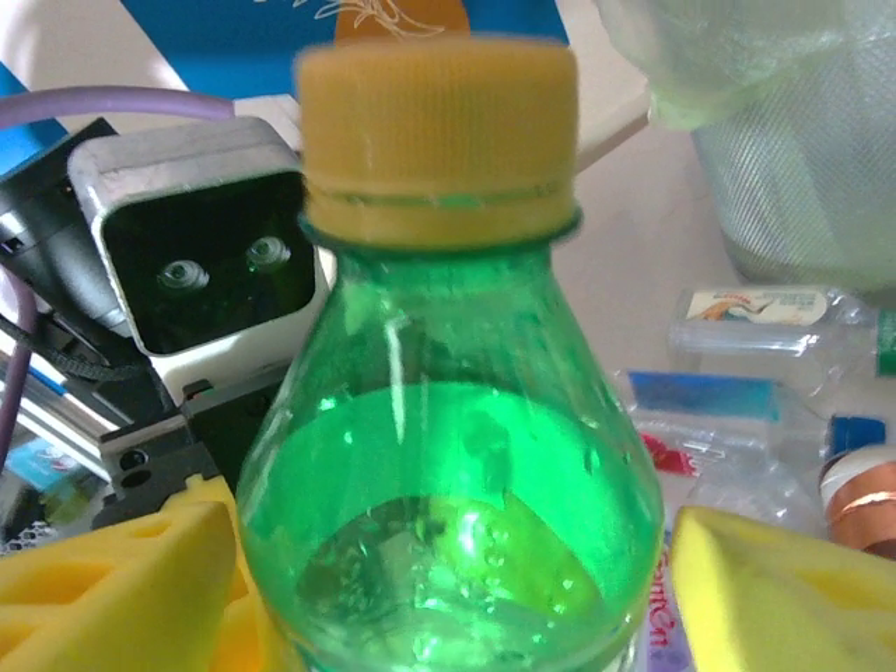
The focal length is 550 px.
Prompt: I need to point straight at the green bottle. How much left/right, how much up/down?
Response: left: 0.1 cm, then up: 2.5 cm

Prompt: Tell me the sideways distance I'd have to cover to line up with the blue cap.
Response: right: 20.9 cm

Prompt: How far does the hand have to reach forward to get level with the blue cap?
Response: 16.2 cm

